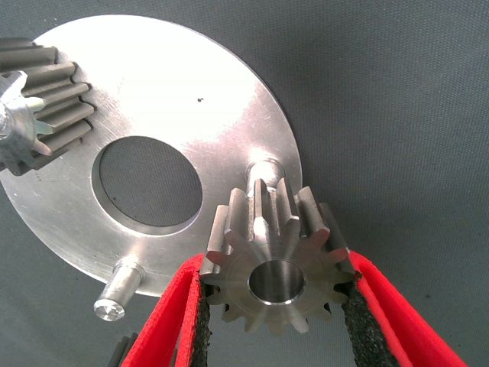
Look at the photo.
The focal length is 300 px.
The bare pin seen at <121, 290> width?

13 mm

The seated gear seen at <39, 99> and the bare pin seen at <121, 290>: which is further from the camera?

the bare pin

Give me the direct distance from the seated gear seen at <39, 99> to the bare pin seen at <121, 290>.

91 mm

